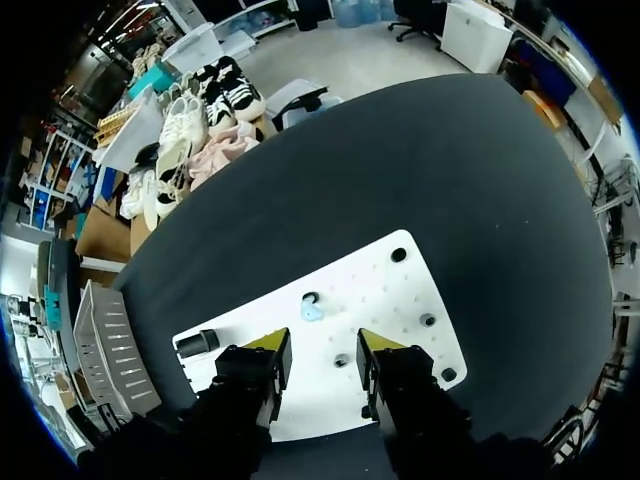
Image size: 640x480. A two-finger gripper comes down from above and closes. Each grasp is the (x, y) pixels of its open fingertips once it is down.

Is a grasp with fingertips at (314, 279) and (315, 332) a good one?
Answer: Yes

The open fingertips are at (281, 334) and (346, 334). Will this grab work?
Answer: No

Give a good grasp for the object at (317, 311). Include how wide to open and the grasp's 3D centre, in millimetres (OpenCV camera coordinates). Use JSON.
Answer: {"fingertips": [[291, 306], [334, 305]], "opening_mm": 37, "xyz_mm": [-10, 46, 172]}

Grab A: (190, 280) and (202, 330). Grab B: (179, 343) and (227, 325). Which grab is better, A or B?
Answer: B

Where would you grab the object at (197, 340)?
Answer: [[195, 324], [210, 361]]

